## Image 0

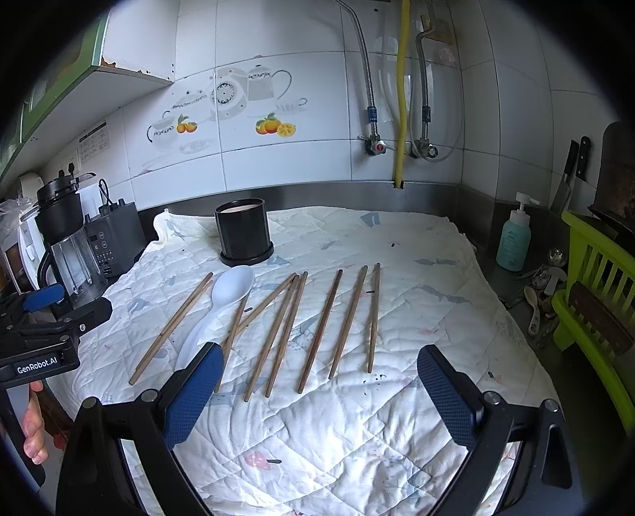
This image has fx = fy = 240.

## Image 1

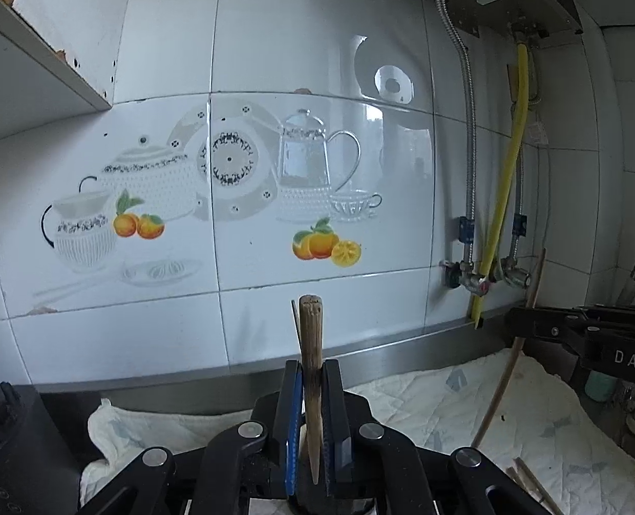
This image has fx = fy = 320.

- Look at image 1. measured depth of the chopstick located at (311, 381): 118 millimeters
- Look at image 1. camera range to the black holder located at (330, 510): 254 millimeters
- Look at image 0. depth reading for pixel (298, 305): 343 millimeters
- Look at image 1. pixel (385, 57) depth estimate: 399 millimeters
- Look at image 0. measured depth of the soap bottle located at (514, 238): 373 millimeters
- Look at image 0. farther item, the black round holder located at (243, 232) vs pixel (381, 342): the black round holder located at (243, 232)
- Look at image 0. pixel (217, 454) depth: 170 millimeters
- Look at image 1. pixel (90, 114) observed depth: 281 millimeters
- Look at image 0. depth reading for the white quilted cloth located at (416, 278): 383 millimeters
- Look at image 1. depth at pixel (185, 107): 326 millimeters
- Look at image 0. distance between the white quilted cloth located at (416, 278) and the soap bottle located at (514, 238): 245 millimeters
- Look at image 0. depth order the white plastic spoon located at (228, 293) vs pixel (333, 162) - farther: pixel (333, 162)
